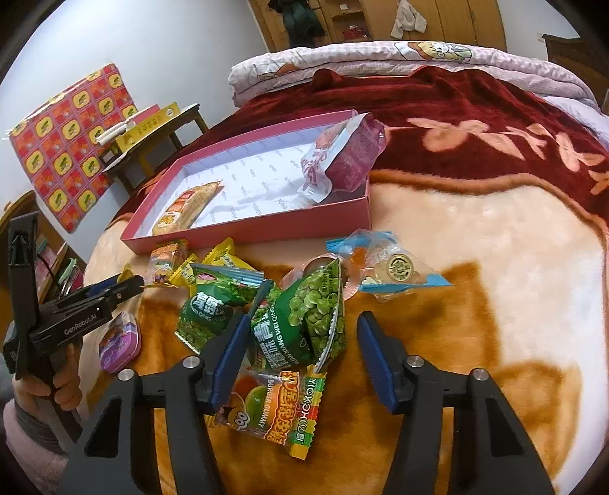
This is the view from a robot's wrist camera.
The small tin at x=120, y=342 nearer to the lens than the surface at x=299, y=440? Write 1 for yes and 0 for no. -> 0
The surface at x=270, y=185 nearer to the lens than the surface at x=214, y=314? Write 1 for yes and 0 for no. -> 0
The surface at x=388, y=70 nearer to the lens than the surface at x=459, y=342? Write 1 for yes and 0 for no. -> 0
